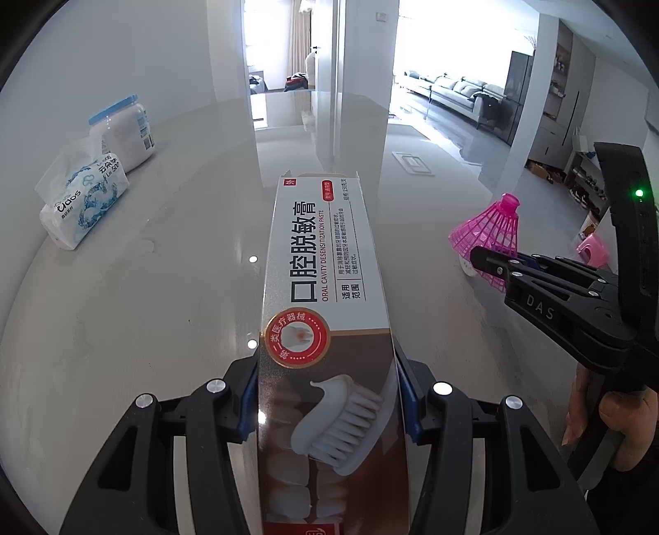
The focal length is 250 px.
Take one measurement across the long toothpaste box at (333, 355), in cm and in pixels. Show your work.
Real span ≈ 5.0 cm
Opposite edges: (259, 357), (394, 355)
Apparent span = √((394 − 259)² + (357 − 355)²) = 135 px
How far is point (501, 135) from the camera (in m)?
2.984
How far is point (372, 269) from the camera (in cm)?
11.3
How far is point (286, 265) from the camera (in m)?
0.111
